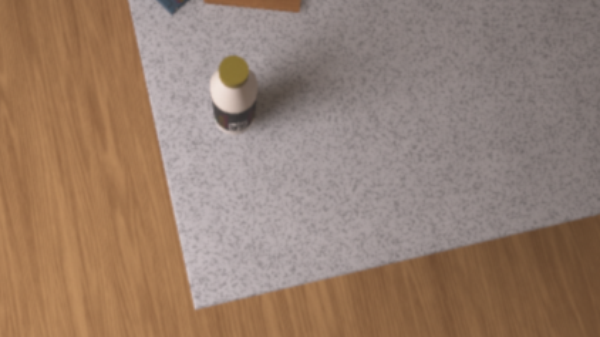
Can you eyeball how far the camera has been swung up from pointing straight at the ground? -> 13 degrees
